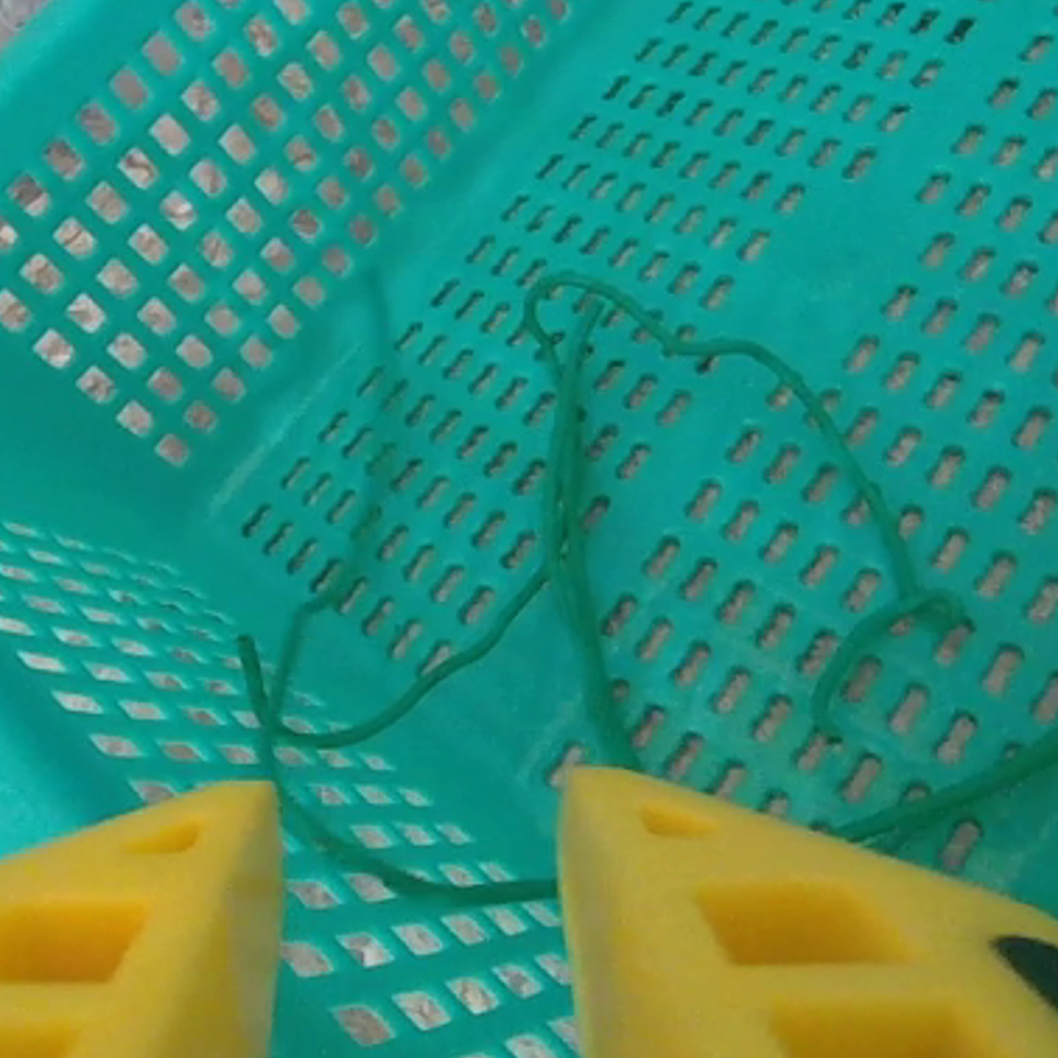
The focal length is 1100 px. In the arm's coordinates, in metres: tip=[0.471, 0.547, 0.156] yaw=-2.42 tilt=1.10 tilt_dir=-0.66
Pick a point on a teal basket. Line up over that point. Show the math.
Teal basket: at (874, 54)
Where the gripper would land: (675, 1006)
Offset right in the picture ≈ 0.084 m
Offset up in the picture ≈ 0.203 m
Picture right, in the arm's axes = (cos(yaw), sin(yaw)) = (cos(-2.42), sin(-2.42)) = (-0.751, -0.661)
Picture up, in the arm's axes = (-sin(yaw), cos(yaw)) = (0.661, -0.751)
Move = offset right × picture right + offset up × picture up = 0.084 × (-0.751, -0.661) + 0.203 × (0.661, -0.751) = (0.071, -0.208) m
New position = tip + move = (0.471, 0.547) + (0.071, -0.208) = (0.542, 0.339) m
Length of the move = √(0.071² + (-0.208)²) = 0.220 m
Lined up to begin with (within 0.02 m)? 0.220 ≥ 0.02, so no
